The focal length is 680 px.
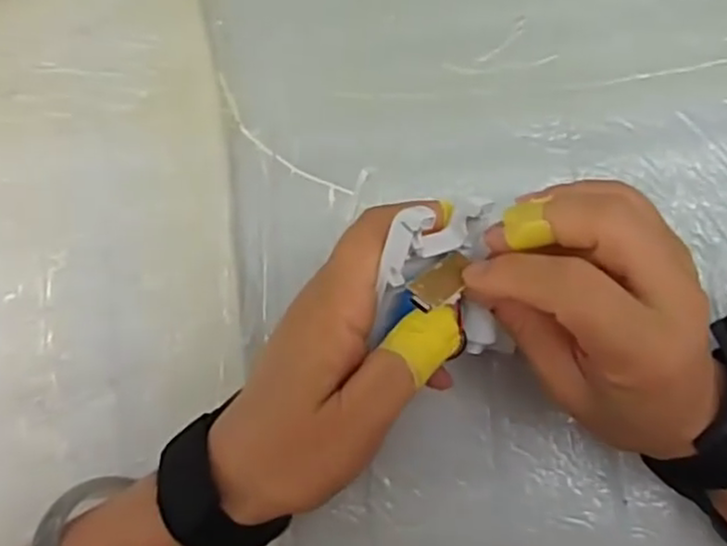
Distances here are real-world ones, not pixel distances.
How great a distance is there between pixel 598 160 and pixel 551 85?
48mm

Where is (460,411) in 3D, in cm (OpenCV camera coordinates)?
(5.1, 7.1, 34.4)

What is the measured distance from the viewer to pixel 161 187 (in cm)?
37.1

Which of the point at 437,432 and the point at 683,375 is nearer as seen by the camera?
the point at 683,375

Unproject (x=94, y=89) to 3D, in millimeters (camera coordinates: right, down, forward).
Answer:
(-139, -96, 377)

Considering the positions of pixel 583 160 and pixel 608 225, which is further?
pixel 583 160

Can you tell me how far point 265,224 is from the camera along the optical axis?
37.1 cm

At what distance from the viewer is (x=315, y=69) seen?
0.377 meters

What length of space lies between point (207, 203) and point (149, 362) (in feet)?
0.287

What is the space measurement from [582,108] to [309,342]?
0.687 feet

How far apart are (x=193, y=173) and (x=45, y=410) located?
0.462ft

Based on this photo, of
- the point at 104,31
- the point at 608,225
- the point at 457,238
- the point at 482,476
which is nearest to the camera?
the point at 608,225

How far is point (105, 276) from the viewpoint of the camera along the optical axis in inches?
14.55

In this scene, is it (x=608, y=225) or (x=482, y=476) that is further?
(x=482, y=476)

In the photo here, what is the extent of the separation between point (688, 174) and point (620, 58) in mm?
72

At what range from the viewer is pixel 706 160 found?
0.346 metres

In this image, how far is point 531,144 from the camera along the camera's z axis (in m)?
0.361

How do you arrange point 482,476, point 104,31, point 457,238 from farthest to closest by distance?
point 104,31 → point 482,476 → point 457,238

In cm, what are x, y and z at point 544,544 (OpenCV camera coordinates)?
(9.5, 14.2, 34.5)

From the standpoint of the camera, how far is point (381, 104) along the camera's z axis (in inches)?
14.73

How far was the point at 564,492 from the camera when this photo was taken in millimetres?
340

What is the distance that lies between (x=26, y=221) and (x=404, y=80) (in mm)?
211

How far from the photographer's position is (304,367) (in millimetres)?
243
